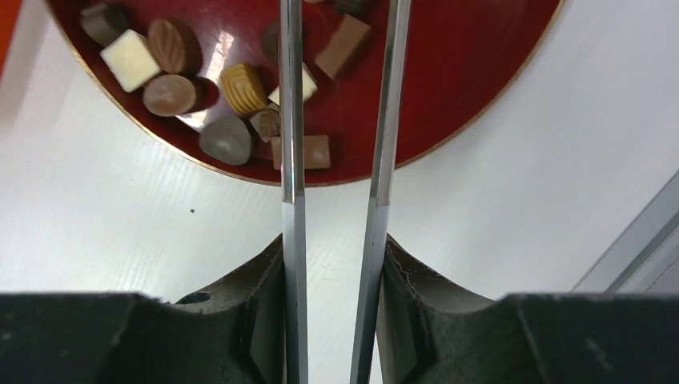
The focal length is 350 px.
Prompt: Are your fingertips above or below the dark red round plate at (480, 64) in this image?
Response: Below.

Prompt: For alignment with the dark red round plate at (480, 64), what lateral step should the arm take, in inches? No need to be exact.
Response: 3 in to the right.

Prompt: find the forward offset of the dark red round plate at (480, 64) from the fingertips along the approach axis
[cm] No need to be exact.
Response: Approx. 11 cm.

